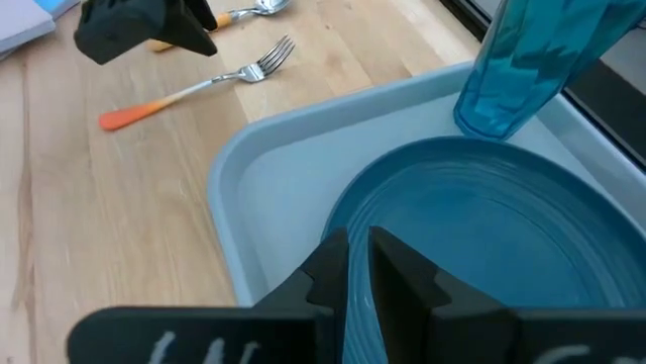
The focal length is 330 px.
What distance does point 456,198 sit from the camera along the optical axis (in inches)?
11.00

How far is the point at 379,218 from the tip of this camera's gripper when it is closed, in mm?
158

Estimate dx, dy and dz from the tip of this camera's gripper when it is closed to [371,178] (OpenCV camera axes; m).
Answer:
(0.028, -0.022, 0.155)

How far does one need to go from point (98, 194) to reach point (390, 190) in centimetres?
24.0

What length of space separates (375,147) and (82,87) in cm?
29.6

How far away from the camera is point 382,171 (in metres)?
0.27

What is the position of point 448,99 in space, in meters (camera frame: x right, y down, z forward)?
(0.132, -0.088, 0.344)

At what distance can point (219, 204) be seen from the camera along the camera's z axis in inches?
9.59

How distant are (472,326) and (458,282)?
0.02 meters

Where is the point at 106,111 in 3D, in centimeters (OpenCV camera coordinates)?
(-20.7, -6.8, 30.7)

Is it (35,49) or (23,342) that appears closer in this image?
(23,342)

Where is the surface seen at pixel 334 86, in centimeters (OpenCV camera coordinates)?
(1.1, -10.1, 34.2)

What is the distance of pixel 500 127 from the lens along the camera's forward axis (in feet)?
1.00

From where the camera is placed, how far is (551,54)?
0.766ft

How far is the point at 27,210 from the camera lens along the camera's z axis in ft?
0.83

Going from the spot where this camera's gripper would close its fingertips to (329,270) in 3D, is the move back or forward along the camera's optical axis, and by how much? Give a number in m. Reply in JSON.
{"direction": "back", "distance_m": 0.037}

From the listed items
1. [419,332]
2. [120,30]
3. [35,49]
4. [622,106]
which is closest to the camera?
[419,332]

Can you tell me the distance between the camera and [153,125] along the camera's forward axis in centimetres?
30.2

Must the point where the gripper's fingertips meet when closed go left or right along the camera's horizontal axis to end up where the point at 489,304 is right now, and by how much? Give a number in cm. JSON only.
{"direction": "right", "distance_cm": 1.9}

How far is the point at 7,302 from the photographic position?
221mm

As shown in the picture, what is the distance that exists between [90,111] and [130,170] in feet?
0.28

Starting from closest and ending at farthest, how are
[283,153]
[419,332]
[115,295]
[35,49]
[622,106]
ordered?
[419,332] → [115,295] → [283,153] → [35,49] → [622,106]

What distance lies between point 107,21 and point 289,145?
0.16 metres

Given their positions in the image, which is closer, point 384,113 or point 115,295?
point 115,295

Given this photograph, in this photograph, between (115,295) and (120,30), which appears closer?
(120,30)

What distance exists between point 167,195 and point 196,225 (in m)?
0.04

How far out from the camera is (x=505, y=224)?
269 millimetres
